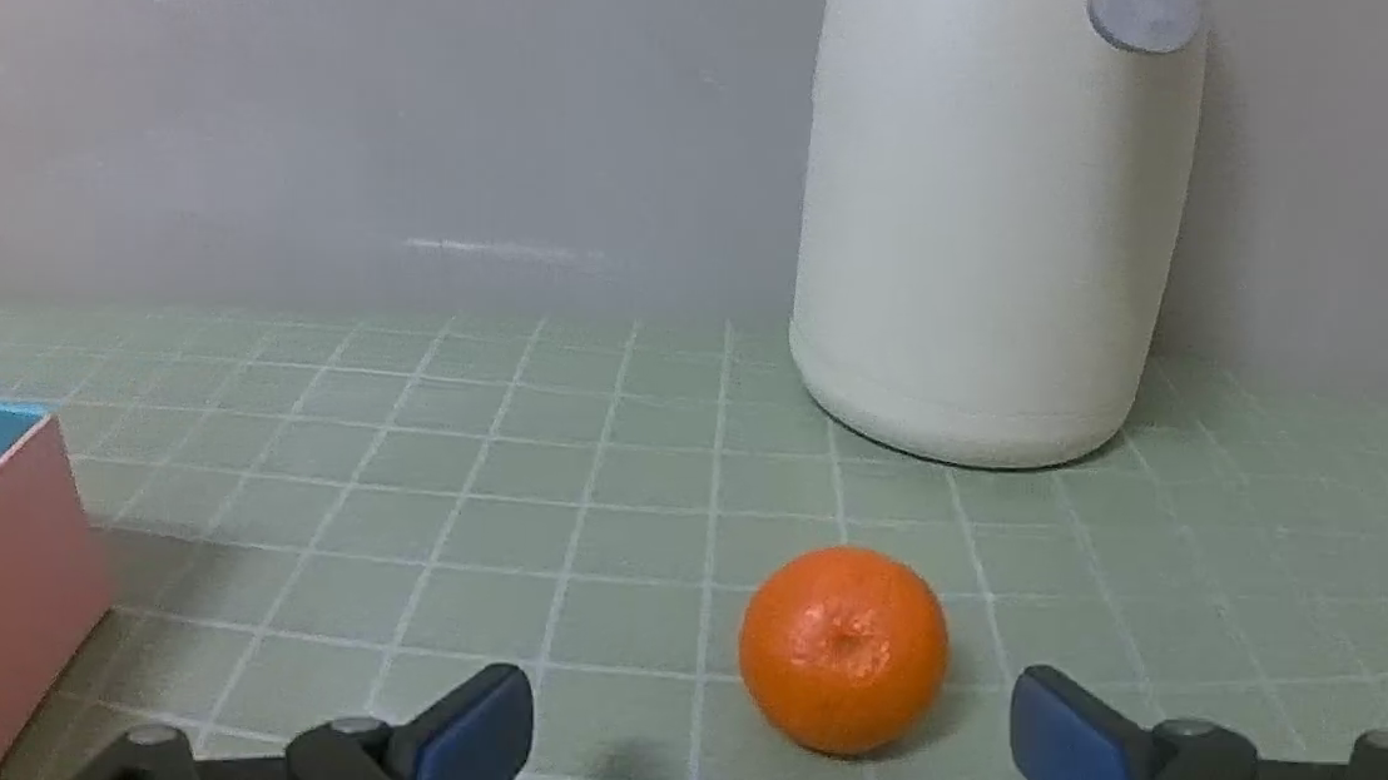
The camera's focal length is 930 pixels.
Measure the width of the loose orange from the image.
40 mm

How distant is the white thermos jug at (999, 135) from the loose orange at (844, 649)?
146 mm

